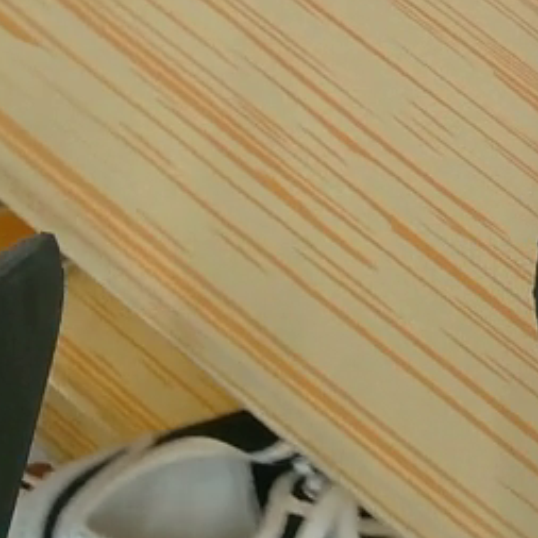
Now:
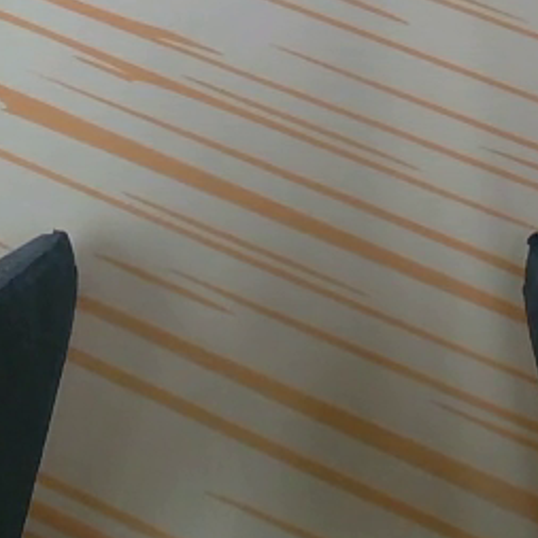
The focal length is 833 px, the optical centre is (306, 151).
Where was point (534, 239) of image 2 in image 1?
on the gripper
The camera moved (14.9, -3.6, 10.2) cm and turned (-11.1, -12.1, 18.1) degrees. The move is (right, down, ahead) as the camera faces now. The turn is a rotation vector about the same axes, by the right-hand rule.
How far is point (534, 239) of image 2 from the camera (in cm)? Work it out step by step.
Match in image 1: it moves with the camera, so can't triangulate
Depth by eye ≈ 14.7 cm
